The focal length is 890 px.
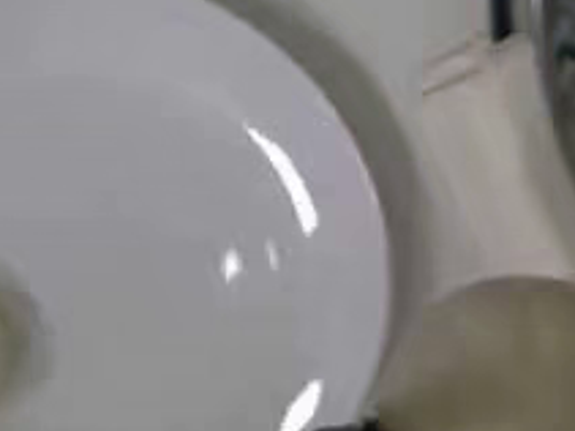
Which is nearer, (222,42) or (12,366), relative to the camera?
(222,42)

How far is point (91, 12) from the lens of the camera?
47.6cm

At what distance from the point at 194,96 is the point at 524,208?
200 mm

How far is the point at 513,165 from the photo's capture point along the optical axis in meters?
0.351

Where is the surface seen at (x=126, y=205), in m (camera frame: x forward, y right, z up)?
(0.507, -0.083, 0.005)

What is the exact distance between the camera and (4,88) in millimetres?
496

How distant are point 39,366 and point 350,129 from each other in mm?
218

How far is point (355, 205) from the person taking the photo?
48.4 cm

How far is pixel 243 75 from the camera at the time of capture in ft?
1.553

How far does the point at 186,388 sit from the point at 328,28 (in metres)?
0.218

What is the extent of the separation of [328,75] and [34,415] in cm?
25.4

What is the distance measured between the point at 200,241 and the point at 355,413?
132 millimetres

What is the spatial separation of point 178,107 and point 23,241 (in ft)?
0.367

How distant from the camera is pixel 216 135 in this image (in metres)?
0.489

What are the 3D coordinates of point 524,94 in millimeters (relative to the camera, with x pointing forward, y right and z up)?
(336, 91, 47)

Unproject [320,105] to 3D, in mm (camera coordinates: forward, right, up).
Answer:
(469, 19, 57)

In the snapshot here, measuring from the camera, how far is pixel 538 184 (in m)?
0.349

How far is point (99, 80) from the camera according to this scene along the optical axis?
1.610 ft

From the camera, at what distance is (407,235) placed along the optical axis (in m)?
0.503
